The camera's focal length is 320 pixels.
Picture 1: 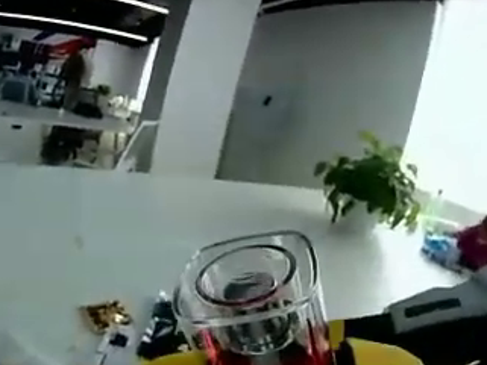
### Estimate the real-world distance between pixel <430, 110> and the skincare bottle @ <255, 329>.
Approx. 2.77 meters

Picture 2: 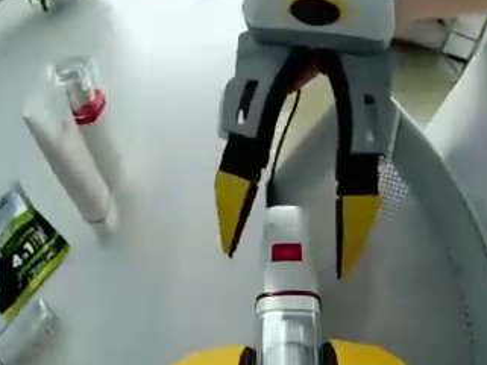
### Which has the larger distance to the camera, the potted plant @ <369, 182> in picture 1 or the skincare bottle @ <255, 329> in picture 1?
The potted plant

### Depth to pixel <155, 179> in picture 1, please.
Approx. 1.20 meters

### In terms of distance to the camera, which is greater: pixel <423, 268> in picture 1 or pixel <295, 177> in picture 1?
Pixel <295, 177> in picture 1

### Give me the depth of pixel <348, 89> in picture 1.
Approx. 2.90 meters

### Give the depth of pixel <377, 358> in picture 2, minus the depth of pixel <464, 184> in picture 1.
-1.95 meters

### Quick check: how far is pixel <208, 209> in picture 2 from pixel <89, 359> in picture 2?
Approx. 0.20 meters

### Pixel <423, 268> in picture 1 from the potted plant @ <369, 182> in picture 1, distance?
Approx. 0.34 meters

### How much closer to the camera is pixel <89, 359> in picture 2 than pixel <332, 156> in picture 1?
2.75 meters

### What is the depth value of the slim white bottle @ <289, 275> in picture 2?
Approx. 0.14 meters

